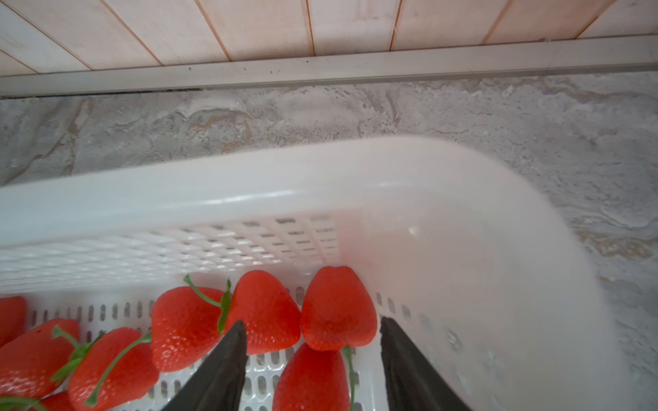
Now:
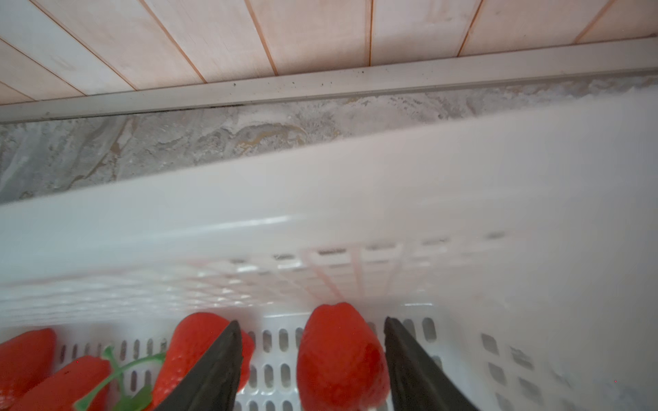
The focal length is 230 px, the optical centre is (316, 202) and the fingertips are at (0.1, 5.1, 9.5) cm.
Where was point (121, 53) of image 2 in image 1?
[72, 33]
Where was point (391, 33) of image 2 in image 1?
[328, 27]
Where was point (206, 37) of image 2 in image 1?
[156, 22]
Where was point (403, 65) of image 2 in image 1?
[343, 56]
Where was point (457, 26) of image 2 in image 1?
[384, 24]
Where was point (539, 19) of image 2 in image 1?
[451, 22]
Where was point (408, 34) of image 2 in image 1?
[343, 29]
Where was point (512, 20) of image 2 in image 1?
[429, 21]
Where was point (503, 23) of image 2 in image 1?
[421, 23]
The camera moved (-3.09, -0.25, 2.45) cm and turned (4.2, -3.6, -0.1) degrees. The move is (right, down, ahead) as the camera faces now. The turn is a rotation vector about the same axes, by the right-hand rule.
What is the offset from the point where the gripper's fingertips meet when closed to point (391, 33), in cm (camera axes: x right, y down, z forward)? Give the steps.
Match in image 1: (328, 27)
Lens distortion: small
Corrected for the turn = (328, 27) rotated by (-4.2, 3.6, 0.1) degrees = (342, 51)
Disparity in x = 342 - 391 = -49 px
Pixels from centre = 342 - 316 = 26 px
Depth = (focal length · move right - pixels from centre · move ahead) / disparity = (230 · (-3.09) - 26 · 2.45) / (-49) = (-710.7 - 63.7) / (-49) = -774.4 / (-49) = 15.8 cm
Right of the camera ≈ 5.2 cm
Down from the camera ≈ -10.9 cm
From the fingertips = (right, down, depth) - fingertips = (5.2, -10.9, 15.8) - (0.1, 5.1, 9.5) = (5.1, -16.0, 6.3) cm
If I closed now, would that point be between the fingertips? no
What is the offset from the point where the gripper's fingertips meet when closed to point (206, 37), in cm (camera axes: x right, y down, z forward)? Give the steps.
Match in image 1: (156, 22)
Lens distortion: small
Corrected for the turn = (156, 22) rotated by (-4.2, 3.6, 0.1) degrees = (184, 54)
Disparity in x = 184 - 206 = -22 px
Pixels from centre = 184 - 316 = -132 px
Depth = (focal length · move right - pixels from centre · move ahead) / disparity = (230 · (-3.09) - (-132) · 2.45) / (-22) = (-710.7 - (-323.4)) / (-22) = -387.3 / (-22) = 17.6 cm
Right of the camera ≈ -8.4 cm
Down from the camera ≈ -11.8 cm
From the fingertips = (right, down, depth) - fingertips = (-8.4, -11.8, 17.6) - (0.1, 5.1, 9.5) = (-8.5, -16.9, 8.1) cm
If I closed now, would that point be between the fingertips? no
